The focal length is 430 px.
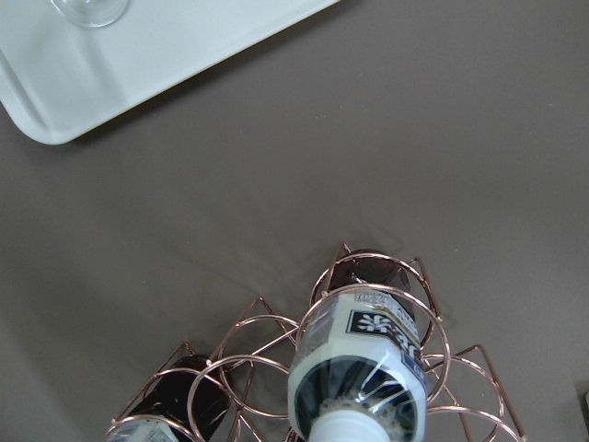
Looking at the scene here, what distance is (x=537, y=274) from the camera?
34.9 centimetres

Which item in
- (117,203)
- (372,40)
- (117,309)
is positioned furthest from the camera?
(117,309)

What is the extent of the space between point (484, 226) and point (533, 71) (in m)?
0.120

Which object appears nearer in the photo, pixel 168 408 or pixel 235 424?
pixel 168 408

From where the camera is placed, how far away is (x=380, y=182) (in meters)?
0.337

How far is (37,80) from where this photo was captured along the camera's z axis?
0.332 metres

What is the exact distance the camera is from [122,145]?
1.131 feet

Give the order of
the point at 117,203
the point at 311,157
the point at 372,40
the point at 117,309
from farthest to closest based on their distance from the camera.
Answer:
1. the point at 117,309
2. the point at 117,203
3. the point at 311,157
4. the point at 372,40

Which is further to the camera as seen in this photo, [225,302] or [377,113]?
[225,302]

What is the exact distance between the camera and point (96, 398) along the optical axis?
0.419m

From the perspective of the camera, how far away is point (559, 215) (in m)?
0.334

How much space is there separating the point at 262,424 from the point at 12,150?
33.2 centimetres

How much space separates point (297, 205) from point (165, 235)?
0.117 metres

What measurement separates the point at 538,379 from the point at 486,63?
0.275 m

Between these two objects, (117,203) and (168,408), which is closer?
(168,408)

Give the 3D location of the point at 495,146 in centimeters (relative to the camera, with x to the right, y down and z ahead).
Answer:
(15.2, -5.5, 32.3)

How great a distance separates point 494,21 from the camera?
0.299 m

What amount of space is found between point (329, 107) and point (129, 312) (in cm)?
25.4

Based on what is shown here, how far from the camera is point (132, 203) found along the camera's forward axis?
35.8 cm

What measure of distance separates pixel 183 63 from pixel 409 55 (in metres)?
0.168

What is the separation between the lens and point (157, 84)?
1.069 feet

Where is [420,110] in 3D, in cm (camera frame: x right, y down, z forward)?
(9.3, -8.2, 32.0)

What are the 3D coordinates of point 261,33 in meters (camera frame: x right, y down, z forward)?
(-0.024, -0.135, 0.308)
